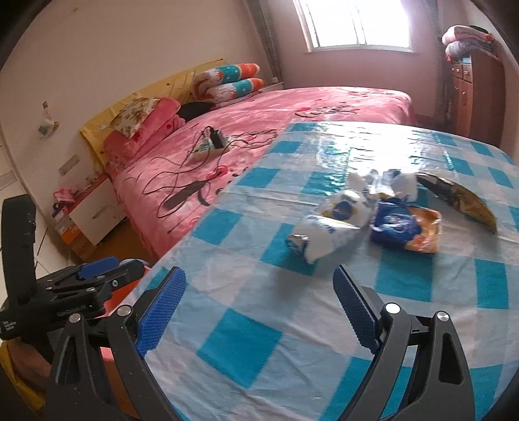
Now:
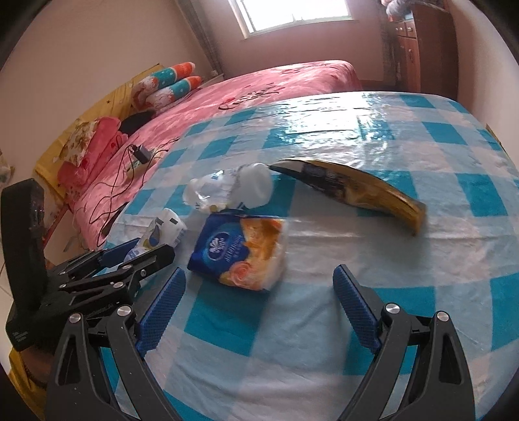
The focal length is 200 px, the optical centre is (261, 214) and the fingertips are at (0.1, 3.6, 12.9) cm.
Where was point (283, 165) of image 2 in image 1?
[424, 177]
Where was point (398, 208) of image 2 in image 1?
[489, 217]
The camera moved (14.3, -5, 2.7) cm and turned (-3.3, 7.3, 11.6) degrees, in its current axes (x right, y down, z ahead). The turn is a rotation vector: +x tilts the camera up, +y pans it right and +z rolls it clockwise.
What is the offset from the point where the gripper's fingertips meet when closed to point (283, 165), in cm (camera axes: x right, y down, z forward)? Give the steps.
In image 1: (424, 177)
Lens distortion: too large to triangulate
Depth by eye ≈ 17.6 cm
Right of the camera = (x − centre x) × depth / focal length = (283 − 261) × 17.6 / 200 = 1.9 cm
Down from the camera = (y − centre y) × depth / focal length = (165 − 214) × 17.6 / 200 = -4.3 cm
Offset = (right, down, depth) − fingertips = (1.9, -4.3, 17.6) − (0.1, 3.6, 12.9) = (1.8, -7.9, 4.7) cm
Would closing now pinch that exact spot? no
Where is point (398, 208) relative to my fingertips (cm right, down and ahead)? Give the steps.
In image 1: (489, 217)
Lens distortion: too large to triangulate
Depth by eye ≈ 11.3 cm
Right of the camera ≈ 9.4 cm
Down from the camera ≈ -0.4 cm
Offset = (right, down, depth) − fingertips = (9.4, -0.4, 11.3) − (0.1, 3.6, 12.9) = (9.3, -4.0, -1.6) cm
Would closing now pinch that exact spot? no
